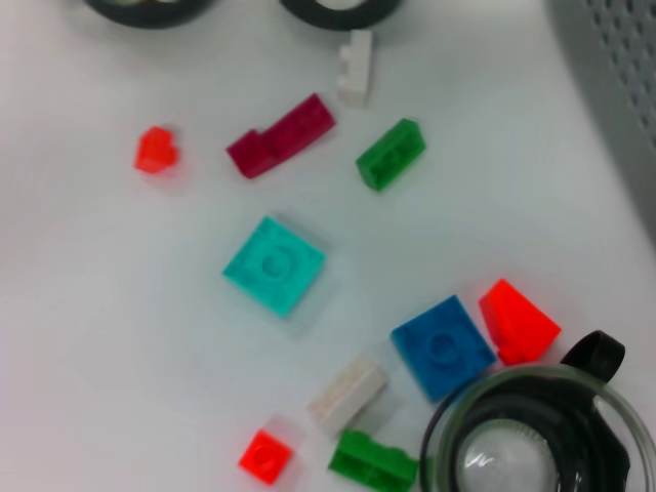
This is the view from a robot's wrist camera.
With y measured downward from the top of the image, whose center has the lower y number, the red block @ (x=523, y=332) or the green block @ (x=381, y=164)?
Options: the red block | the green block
the green block
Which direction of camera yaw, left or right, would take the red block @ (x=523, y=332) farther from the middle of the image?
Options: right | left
left
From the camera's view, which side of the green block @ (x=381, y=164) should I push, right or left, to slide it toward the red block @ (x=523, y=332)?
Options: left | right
left
